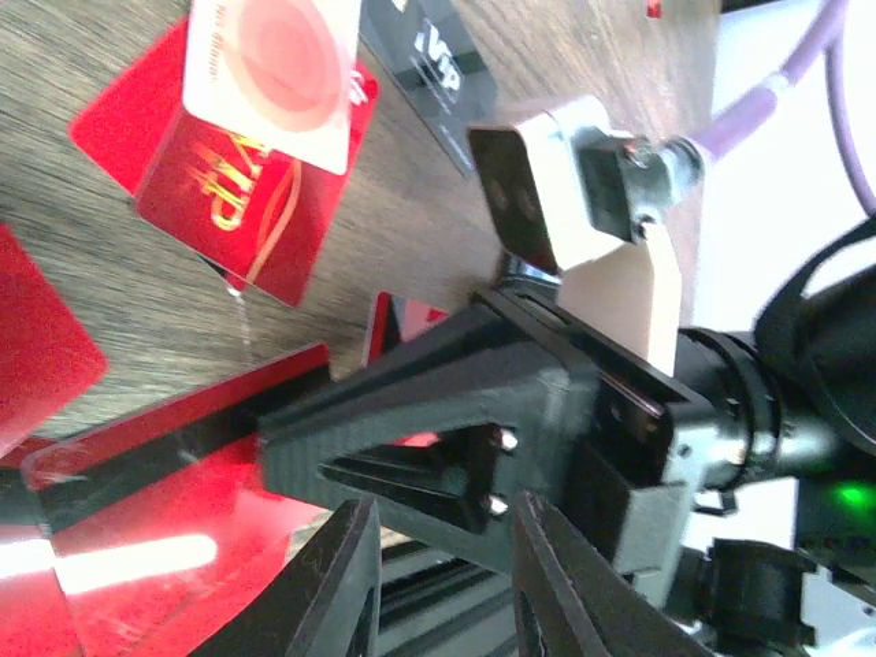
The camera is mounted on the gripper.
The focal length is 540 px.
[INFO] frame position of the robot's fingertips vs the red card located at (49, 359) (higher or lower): lower
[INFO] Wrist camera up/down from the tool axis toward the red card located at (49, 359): up
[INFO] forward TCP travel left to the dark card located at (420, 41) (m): 0.16
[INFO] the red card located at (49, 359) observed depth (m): 0.11
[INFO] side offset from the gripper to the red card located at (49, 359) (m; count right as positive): -0.08
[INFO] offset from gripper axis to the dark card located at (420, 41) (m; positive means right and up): [-0.01, +0.09]
